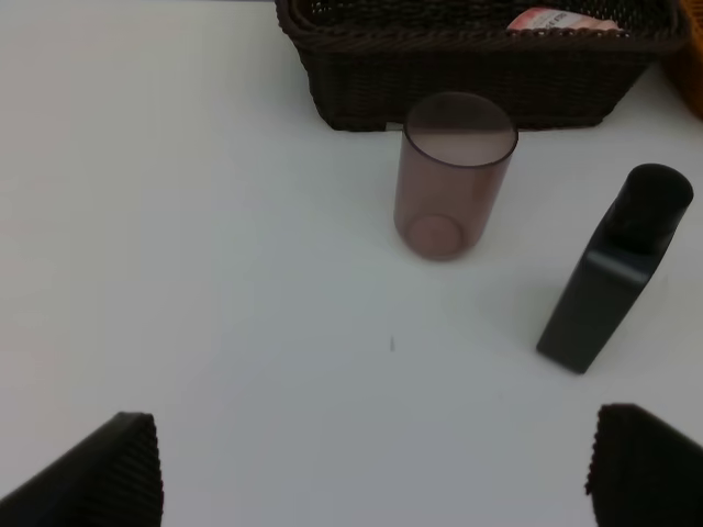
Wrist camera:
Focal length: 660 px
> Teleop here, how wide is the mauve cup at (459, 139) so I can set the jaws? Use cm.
Around 6.2 centimetres, I'd say.
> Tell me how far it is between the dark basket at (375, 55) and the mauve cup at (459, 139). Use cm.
I'd say 9.3 centimetres.
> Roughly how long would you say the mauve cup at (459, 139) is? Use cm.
It measures roughly 11.0 centimetres.
